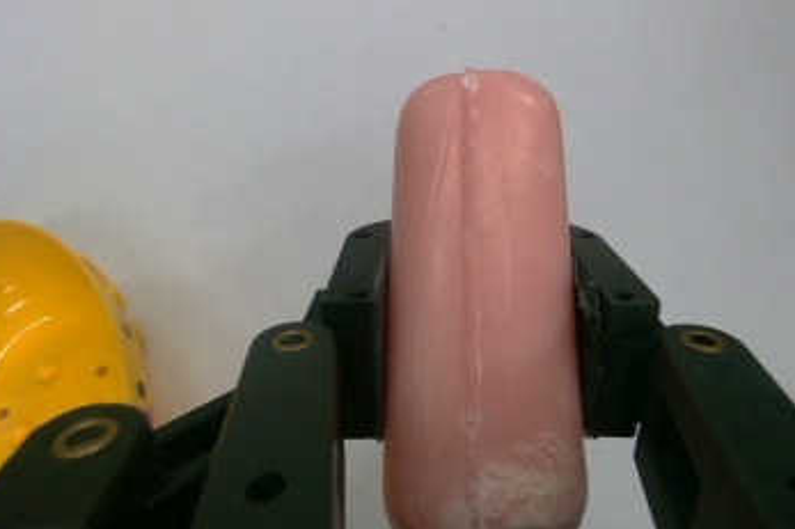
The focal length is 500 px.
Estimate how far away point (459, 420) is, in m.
0.076
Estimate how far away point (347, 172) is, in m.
0.256
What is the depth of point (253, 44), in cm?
28.5
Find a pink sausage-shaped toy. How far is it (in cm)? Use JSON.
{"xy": [482, 443], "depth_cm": 7.5}
